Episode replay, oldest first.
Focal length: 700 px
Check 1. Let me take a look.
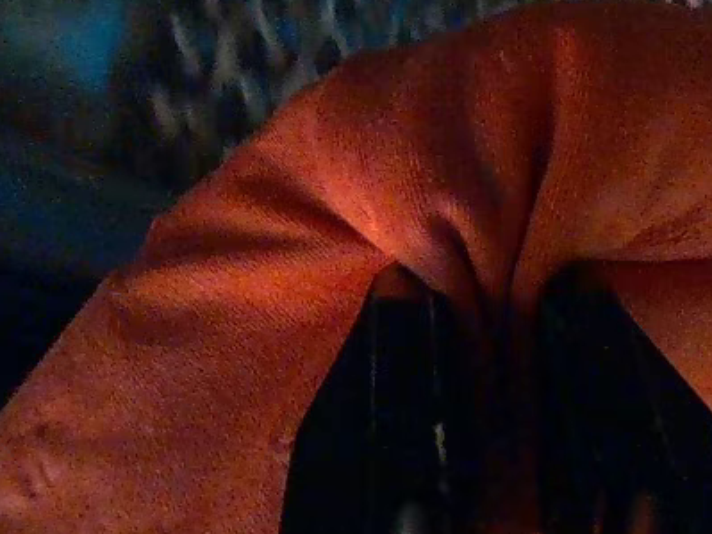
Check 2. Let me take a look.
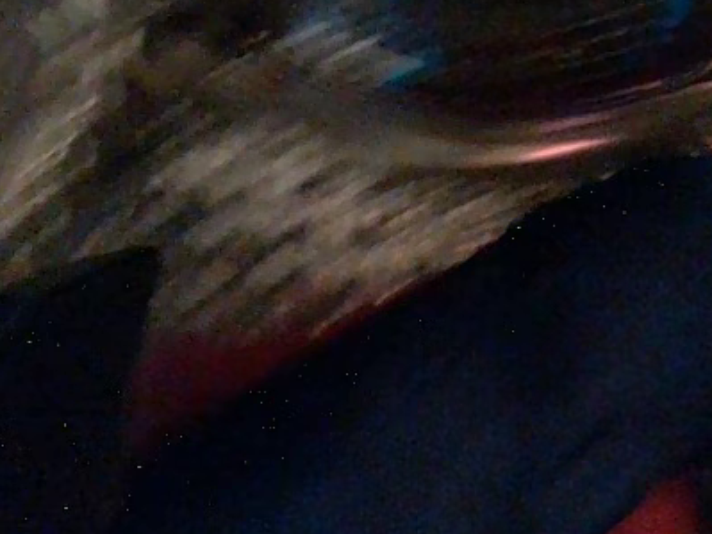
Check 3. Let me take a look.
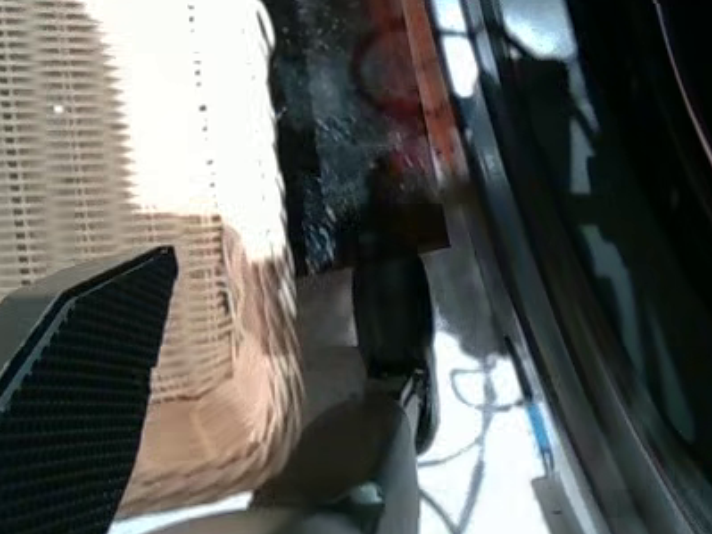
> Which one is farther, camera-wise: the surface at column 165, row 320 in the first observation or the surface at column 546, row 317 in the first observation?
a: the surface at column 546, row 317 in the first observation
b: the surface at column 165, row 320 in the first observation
b
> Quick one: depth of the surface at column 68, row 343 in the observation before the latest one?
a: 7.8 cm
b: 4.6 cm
a
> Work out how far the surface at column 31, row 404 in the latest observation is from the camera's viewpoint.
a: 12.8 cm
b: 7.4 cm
b
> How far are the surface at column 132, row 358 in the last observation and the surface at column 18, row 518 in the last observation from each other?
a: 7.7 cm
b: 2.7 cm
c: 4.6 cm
b
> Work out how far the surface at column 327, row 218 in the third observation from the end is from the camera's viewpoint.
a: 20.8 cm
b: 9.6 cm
b
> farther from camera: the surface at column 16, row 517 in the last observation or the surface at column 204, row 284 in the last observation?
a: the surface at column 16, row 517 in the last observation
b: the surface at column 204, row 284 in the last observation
b
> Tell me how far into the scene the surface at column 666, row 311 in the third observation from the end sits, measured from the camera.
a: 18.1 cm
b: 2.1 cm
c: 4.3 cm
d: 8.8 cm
d
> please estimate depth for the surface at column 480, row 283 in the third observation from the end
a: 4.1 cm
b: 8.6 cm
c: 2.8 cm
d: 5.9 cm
b
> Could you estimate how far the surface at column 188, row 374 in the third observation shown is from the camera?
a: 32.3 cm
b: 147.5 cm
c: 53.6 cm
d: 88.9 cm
a
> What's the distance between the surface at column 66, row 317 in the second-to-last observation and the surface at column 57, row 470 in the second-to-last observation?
1.6 cm.
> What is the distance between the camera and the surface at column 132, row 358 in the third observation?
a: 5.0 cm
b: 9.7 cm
b
